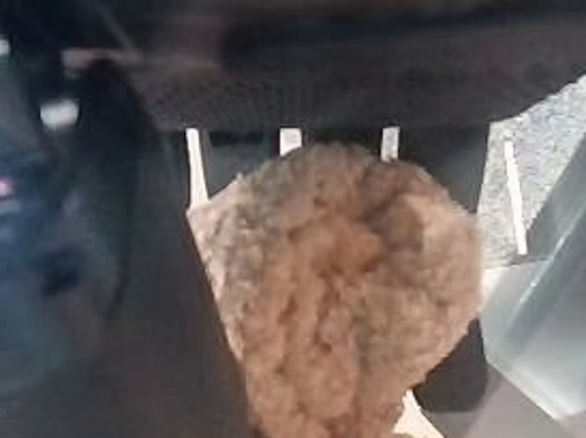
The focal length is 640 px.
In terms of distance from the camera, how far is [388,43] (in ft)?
0.196

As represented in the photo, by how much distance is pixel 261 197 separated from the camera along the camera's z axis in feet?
0.268

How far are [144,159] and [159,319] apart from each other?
0.62 inches

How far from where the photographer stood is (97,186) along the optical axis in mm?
57

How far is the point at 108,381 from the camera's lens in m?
0.060

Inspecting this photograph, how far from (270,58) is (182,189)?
0.79 inches

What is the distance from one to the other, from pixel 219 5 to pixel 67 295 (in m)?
0.027

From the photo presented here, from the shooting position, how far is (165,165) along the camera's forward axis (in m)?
0.066

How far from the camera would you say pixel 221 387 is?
0.072 metres

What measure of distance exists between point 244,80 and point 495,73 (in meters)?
0.024

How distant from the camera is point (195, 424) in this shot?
6.8cm

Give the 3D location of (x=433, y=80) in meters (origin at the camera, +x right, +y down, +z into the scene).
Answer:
(0.014, -0.013, 0.066)

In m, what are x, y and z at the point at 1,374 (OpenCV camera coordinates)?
(-0.026, 0.014, 0.055)

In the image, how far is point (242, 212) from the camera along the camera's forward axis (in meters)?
0.082

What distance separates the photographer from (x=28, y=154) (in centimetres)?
5.4

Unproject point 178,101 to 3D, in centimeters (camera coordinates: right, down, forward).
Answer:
(-1.2, -1.2, 6.9)

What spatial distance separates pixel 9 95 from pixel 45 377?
0.024 metres
